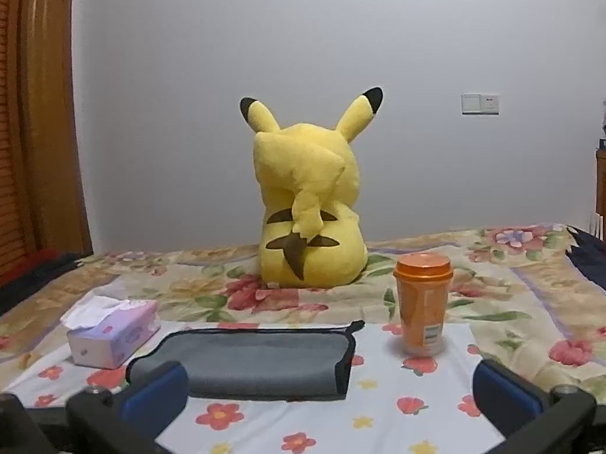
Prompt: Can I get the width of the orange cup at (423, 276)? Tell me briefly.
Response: About 0.065 metres.

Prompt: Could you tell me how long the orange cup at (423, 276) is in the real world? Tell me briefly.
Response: 0.144 metres, roughly.

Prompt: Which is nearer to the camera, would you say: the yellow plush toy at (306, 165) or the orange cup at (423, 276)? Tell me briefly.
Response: I'd say the orange cup.

